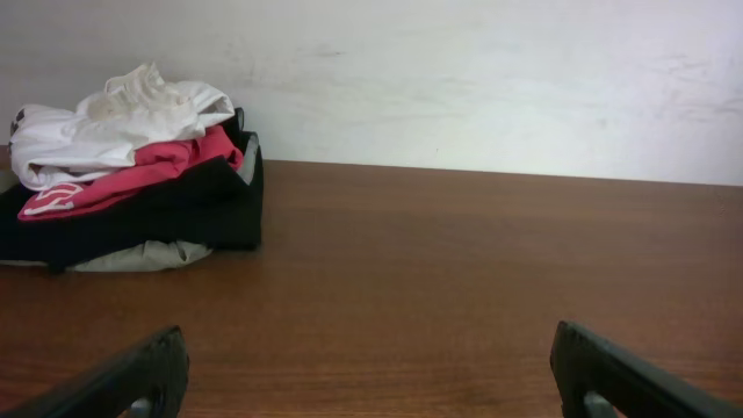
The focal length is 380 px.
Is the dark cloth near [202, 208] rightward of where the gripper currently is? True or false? False
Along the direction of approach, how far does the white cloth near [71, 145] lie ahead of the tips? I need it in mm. 307
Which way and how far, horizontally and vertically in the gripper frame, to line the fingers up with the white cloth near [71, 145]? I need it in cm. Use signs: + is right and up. (-31.5, -3.9)
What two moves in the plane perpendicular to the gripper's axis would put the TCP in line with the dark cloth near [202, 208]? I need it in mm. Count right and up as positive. (-178, -99)
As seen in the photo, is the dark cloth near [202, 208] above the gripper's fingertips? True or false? True
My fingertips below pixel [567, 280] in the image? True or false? True
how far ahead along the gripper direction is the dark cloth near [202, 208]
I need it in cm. 28.3
